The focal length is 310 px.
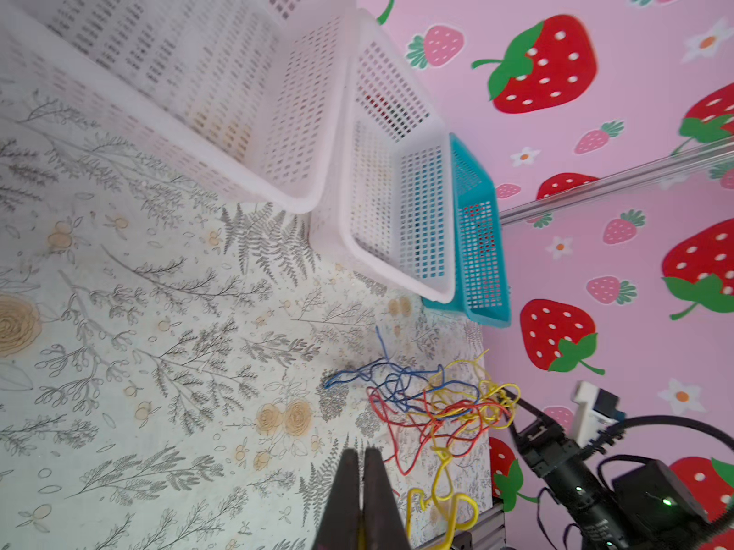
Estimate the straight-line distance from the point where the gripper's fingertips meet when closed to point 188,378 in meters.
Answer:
0.251

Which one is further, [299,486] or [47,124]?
[299,486]

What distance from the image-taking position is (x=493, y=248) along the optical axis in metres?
0.763

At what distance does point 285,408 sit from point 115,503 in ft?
0.520

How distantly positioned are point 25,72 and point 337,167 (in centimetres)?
24.6

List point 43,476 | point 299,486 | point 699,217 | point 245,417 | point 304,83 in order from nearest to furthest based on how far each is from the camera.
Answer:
point 43,476 → point 245,417 → point 299,486 → point 304,83 → point 699,217

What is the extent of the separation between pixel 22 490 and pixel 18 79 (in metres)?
0.275

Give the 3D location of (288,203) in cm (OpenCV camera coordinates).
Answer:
(-6.9, -5.8, 27.2)

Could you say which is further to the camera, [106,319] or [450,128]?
[450,128]

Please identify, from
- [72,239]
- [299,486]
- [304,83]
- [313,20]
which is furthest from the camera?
[313,20]

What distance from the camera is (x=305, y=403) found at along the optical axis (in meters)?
0.371

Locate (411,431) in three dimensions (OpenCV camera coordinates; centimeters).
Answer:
(7.6, 25.3, 52.2)

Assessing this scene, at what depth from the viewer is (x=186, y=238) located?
0.989 ft

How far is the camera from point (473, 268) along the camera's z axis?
777 mm

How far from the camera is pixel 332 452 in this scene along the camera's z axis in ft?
1.272

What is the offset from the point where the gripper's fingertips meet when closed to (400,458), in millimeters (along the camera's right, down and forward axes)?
(56, 224, 396)

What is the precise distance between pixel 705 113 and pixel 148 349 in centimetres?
99.3

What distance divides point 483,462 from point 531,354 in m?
0.285

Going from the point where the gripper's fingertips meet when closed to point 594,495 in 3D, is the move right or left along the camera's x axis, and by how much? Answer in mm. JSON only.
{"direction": "right", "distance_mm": 287}

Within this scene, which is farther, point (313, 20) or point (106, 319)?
point (313, 20)

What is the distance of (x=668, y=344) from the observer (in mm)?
647

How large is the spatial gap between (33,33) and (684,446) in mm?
990

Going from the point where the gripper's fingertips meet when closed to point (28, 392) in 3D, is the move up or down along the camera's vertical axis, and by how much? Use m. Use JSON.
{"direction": "down", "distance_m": 0.020}

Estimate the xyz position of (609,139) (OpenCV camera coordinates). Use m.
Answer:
(0.535, -0.278, 0.700)

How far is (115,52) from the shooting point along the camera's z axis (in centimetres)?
28.1

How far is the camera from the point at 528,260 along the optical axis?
0.893 meters

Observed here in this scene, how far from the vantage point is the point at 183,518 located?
0.837ft
